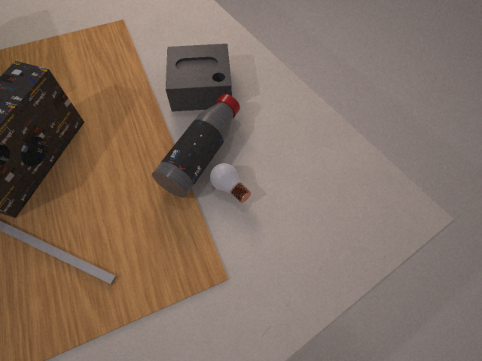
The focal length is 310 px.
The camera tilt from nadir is 29 deg.
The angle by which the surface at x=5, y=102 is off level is 0 deg.
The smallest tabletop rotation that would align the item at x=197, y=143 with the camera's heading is 28 deg.
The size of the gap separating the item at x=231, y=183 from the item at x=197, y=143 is 0.8 centimetres.
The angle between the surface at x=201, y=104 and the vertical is 0 deg.
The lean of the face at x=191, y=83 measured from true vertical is 90 deg.
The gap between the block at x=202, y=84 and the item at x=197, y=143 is 0.7 centimetres.
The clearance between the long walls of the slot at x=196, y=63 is 2.4 centimetres.
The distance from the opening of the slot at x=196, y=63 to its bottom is 0.4 centimetres.
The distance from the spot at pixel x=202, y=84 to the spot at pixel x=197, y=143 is 9.5 centimetres.
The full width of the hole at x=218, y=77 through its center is 1.7 centimetres.
